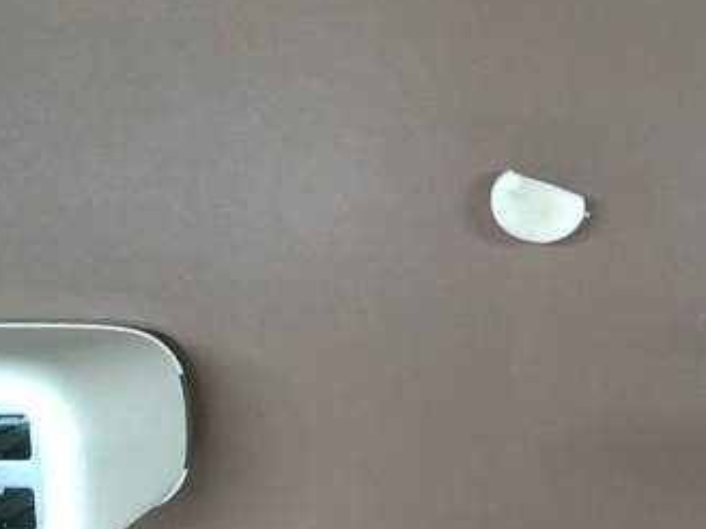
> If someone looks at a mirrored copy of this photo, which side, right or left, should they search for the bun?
left
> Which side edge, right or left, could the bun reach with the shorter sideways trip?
right
